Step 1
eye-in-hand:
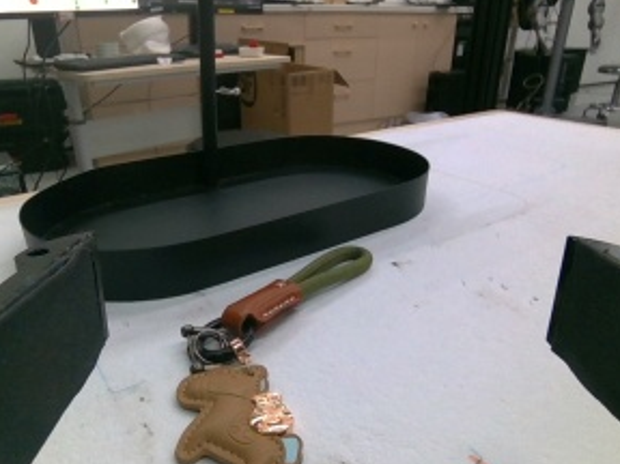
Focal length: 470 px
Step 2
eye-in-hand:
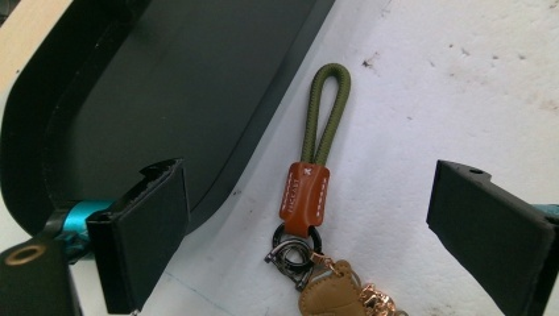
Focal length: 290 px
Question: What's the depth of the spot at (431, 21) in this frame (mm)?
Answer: 182

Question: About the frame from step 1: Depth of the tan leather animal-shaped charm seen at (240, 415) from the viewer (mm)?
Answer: 166

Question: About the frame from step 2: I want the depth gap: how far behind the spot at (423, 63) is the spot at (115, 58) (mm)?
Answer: 34

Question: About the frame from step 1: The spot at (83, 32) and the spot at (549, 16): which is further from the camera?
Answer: spot at (549, 16)

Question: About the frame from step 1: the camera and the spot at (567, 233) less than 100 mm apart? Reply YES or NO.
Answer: NO.

